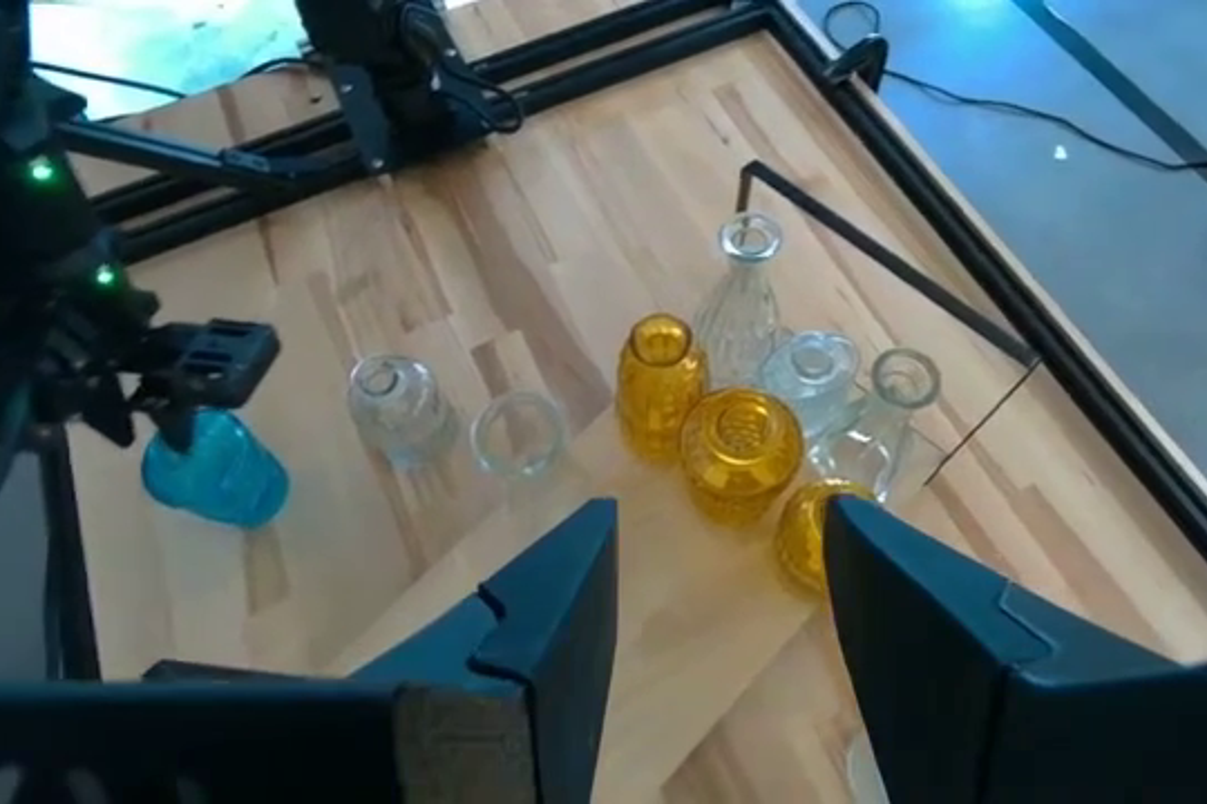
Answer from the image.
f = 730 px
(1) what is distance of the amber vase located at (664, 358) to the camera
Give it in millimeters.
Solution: 422 mm
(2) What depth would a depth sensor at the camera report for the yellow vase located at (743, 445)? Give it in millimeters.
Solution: 408 mm
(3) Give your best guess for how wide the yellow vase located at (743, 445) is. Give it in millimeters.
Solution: 68 mm
